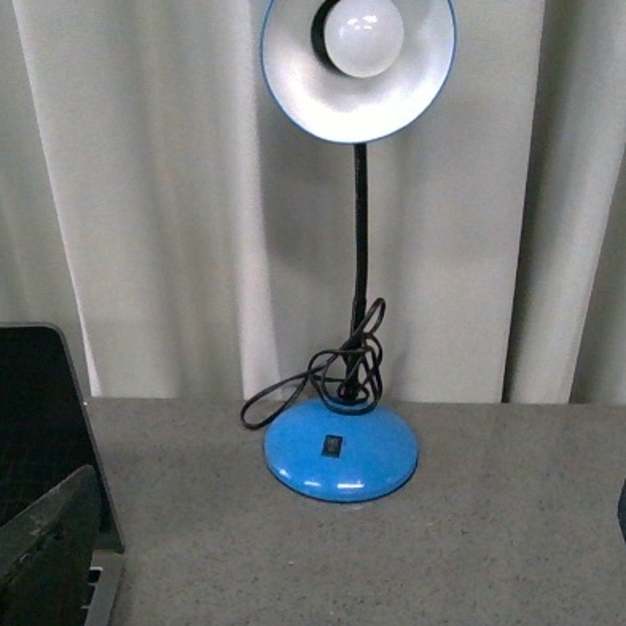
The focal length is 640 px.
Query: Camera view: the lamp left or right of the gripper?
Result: Right
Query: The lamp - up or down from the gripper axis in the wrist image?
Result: Up
